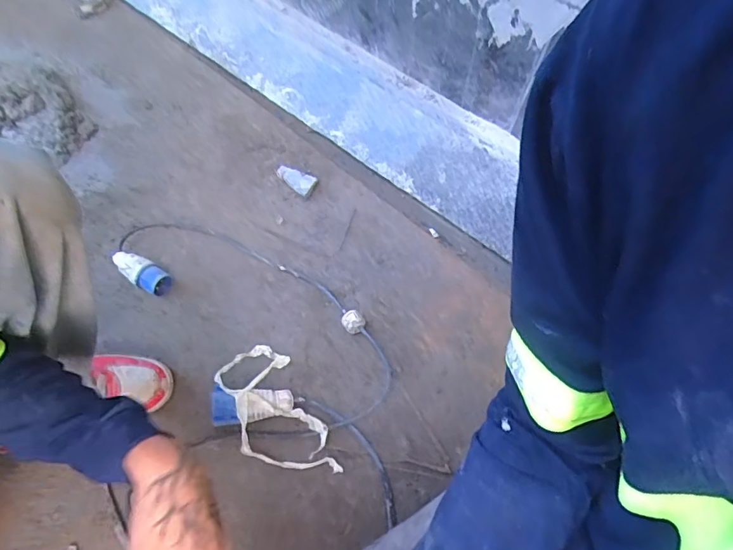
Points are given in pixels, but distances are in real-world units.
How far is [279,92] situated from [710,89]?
1.13 meters

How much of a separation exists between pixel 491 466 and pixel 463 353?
1.738 ft

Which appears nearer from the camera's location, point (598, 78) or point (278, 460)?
point (598, 78)

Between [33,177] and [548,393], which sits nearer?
[548,393]

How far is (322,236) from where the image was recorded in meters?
0.97

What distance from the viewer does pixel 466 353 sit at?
869mm

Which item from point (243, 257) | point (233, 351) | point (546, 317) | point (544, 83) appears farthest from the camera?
point (243, 257)

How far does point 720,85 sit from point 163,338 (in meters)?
0.81

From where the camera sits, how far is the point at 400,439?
77.9cm

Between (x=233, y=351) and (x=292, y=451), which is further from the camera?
(x=233, y=351)

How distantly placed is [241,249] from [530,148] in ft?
2.58

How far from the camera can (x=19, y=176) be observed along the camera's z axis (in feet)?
1.32

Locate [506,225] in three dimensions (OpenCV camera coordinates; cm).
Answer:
(26.8, -9.5, 94.8)

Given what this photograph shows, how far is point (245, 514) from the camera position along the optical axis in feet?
2.25

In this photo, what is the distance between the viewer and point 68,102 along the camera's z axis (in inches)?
44.27

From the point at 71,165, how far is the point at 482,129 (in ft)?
2.83

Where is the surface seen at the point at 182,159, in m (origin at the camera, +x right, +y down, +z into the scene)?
(-0.404, -0.254, 1.084)

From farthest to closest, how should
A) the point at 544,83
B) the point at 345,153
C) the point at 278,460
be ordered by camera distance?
1. the point at 345,153
2. the point at 278,460
3. the point at 544,83

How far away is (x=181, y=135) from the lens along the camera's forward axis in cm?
112.1

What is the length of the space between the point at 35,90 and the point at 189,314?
0.69 metres

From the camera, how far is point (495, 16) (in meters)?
0.82

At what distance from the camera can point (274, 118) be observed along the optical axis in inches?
45.02

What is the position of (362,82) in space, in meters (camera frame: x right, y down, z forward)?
(-0.009, -0.411, 1.055)
